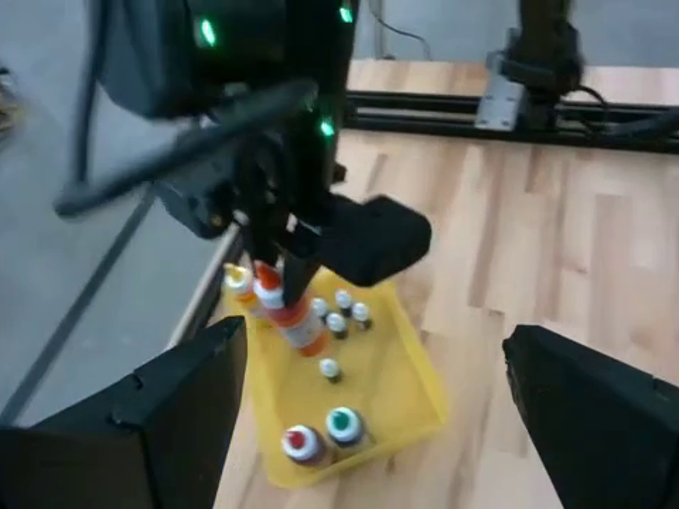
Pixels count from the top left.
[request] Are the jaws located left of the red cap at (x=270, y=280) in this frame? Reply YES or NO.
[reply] NO
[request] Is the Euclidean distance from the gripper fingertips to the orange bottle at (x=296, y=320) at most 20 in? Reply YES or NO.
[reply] YES
